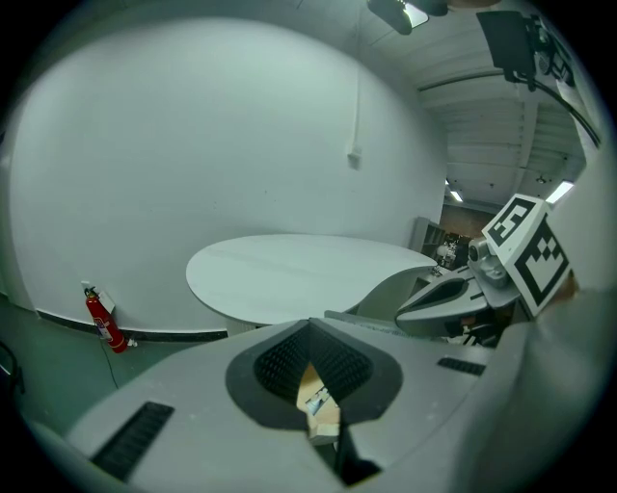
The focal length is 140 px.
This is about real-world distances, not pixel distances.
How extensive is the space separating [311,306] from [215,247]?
39.6 cm

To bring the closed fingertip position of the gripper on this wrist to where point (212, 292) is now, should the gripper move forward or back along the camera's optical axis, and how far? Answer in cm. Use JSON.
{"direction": "forward", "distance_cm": 12.9}

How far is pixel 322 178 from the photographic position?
82.6cm

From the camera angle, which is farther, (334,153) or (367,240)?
(367,240)

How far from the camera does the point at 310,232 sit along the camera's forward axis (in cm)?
89.5

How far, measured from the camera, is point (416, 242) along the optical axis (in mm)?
1406

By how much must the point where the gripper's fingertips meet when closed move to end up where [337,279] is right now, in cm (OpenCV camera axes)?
(7.1, 3.1, 25.6)

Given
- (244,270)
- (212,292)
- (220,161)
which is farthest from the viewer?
(220,161)

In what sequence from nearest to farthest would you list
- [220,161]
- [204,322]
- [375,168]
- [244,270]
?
[244,270]
[220,161]
[204,322]
[375,168]

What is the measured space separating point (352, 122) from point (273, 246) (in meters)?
0.97

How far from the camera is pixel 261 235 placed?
0.72 meters

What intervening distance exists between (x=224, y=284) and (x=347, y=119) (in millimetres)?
1136

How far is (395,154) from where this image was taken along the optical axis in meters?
1.03

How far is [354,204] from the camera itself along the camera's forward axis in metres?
0.98

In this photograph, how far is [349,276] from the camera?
392mm

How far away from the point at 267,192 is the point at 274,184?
5.5 cm

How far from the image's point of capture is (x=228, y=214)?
26.15 inches

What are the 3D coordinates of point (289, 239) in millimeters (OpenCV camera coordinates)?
(-86, -39, 712)

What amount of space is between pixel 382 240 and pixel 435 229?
96.4 centimetres

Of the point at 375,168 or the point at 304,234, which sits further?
the point at 375,168

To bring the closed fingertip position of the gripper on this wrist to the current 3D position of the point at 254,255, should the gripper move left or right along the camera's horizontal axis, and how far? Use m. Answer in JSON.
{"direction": "left", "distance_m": 0.175}

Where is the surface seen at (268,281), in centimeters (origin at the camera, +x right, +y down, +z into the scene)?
(-8.6, 7.7, 31.2)

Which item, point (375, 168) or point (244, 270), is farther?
point (375, 168)

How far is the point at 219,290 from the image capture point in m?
0.25

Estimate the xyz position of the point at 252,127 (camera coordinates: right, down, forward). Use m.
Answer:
(-0.274, -0.598, 0.580)

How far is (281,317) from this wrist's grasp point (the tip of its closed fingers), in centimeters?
13.0

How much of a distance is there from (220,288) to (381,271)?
18.54 inches
